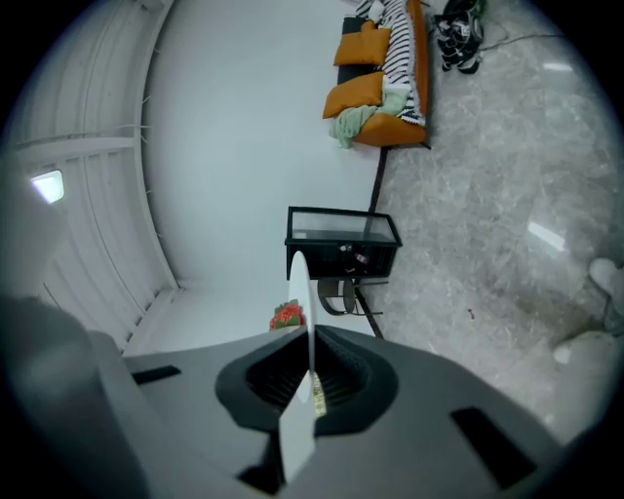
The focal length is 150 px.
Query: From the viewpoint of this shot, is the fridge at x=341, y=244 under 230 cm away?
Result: yep
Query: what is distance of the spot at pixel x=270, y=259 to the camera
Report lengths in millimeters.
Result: around 1761 mm
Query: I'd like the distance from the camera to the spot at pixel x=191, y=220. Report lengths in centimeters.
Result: around 137.9 cm
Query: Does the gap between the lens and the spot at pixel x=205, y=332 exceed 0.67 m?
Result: yep
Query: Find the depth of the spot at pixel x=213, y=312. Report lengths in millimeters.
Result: around 1506 mm
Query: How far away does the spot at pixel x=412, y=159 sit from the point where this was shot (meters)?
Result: around 1.019 m
